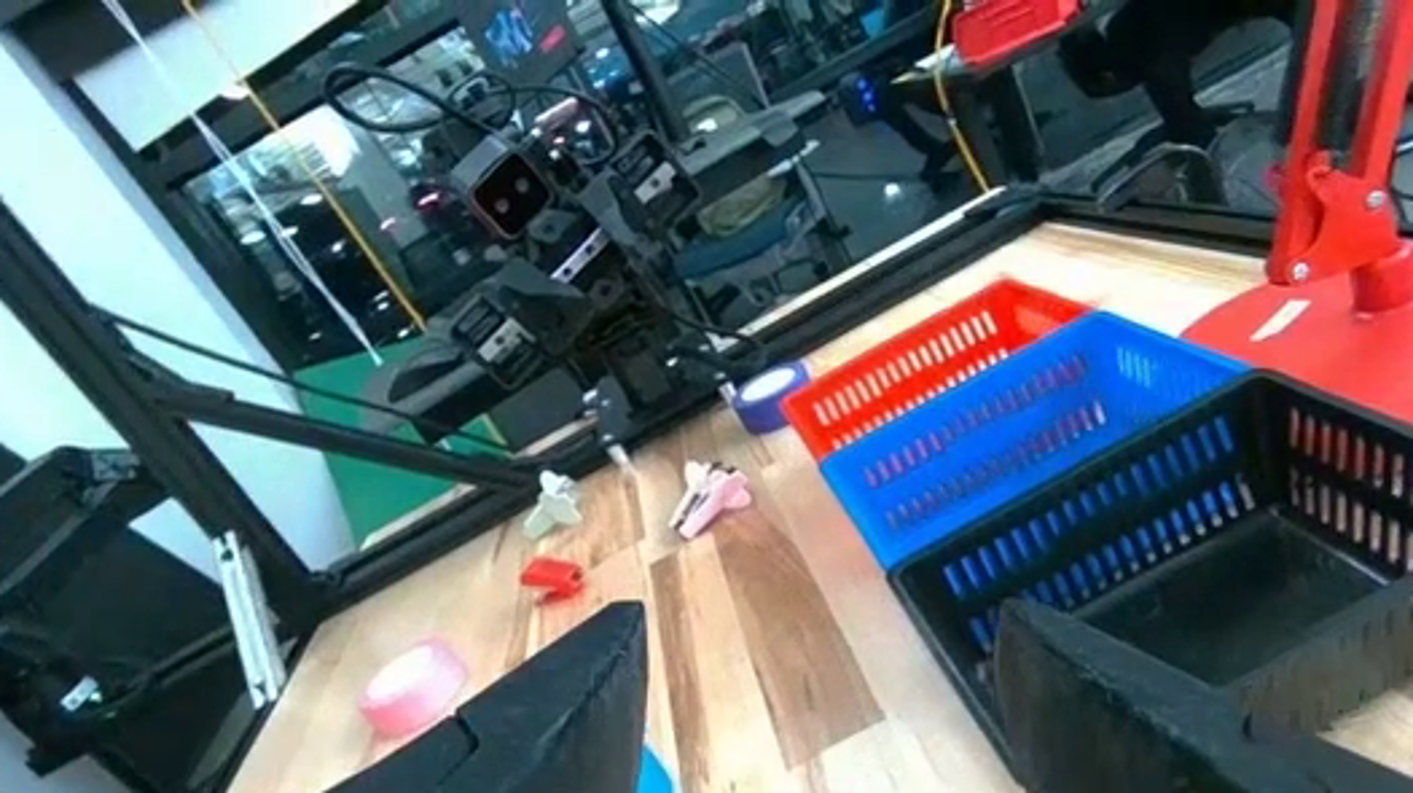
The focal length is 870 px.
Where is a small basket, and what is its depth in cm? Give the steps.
Position in the image: (930, 358)
Edge pixels: (796, 431), (1047, 291)
Size in the image = sqrt((1047 - 796)^2 + (431 - 291)^2) = 287 px
Actual size ≈ 15.9 cm
Distance = focal length * actual size / size in the image = 870 * 15.9 / 287 = 48.2 cm
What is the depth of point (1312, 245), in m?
0.338
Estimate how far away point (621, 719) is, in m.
0.089
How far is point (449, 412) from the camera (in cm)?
113.5
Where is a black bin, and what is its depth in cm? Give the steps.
Position in the image: (1282, 541)
Edge pixels: (1166, 421), (1329, 721)
Size in the image = sqrt((1329 - 1166)^2 + (721 - 421)^2) = 341 px
Actual size ≈ 11.1 cm
Distance = focal length * actual size / size in the image = 870 * 11.1 / 341 = 28.3 cm
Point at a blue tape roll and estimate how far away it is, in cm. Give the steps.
Position in the image: (756, 401)
Edge pixels: (739, 418), (807, 380)
Size in the image = sqrt((807 - 739)^2 + (418 - 380)^2) = 78 px
Actual size ≈ 5.8 cm
Distance = focal length * actual size / size in the image = 870 * 5.8 / 78 = 64.7 cm
